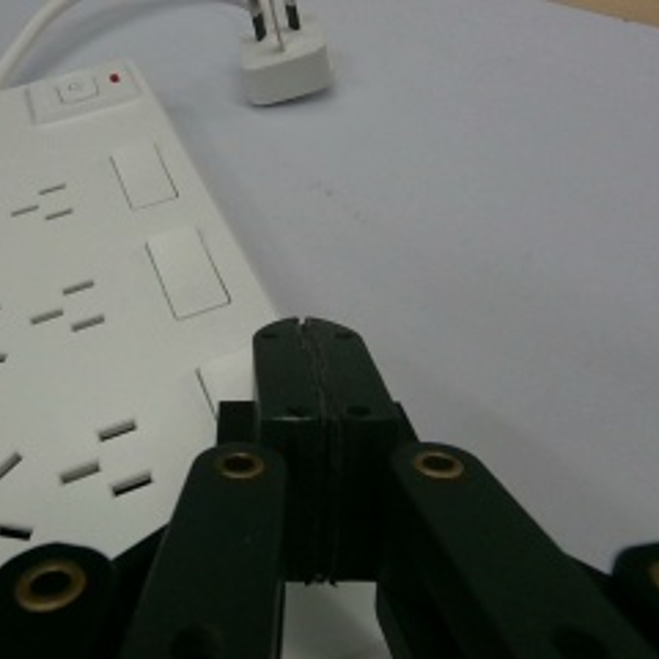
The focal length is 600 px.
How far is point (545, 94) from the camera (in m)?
0.229
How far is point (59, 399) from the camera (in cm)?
12.7
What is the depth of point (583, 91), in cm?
22.9
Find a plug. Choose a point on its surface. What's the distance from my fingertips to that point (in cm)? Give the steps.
Where the fingertips would meet: pixel (296, 364), depth ~ 11.2 cm
Plug: pixel (284, 53), depth ~ 22.7 cm
Ahead = object depth - fingertip depth = 22.7 - 11.2 = 11.5 cm
Right of the fingertips ~ 0.5 cm
Down from the fingertips ~ -11.1 cm
Total distance = sqrt(ahead**2 + right**2 + down**2) = sqrt(11.5**2 + 0.5**2 + (-11.1)**2) = 16.0 cm
